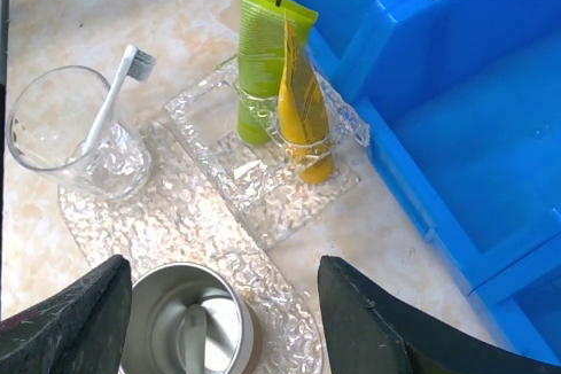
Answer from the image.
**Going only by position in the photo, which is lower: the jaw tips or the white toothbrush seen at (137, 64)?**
The jaw tips.

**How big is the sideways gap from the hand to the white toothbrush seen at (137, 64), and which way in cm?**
5.2 cm left.

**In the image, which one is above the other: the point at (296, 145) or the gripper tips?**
The point at (296, 145).

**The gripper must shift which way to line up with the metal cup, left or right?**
Left.

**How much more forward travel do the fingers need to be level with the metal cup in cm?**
7.7 cm.

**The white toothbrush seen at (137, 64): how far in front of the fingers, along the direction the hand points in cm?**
14.8 cm.

